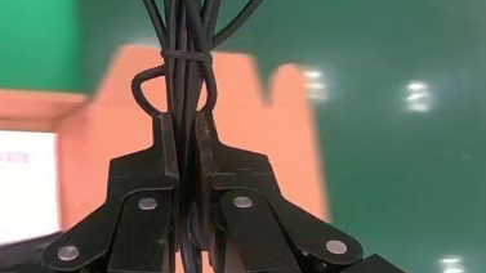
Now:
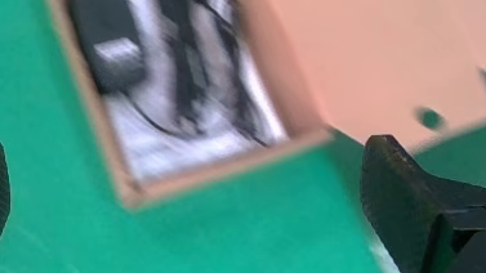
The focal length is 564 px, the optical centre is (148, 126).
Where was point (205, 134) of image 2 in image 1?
out of view
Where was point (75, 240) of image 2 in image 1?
out of view
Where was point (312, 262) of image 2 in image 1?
out of view
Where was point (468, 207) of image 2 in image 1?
on the gripper
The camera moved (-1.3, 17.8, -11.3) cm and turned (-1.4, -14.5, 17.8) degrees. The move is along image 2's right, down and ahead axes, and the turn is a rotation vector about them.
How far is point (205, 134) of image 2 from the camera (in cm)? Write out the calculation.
In image 1: out of view, so can't triangulate
Estimated depth ≈ 49.7 cm
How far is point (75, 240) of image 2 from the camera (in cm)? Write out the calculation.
In image 1: out of view, so can't triangulate
Estimated depth ≈ 44.2 cm
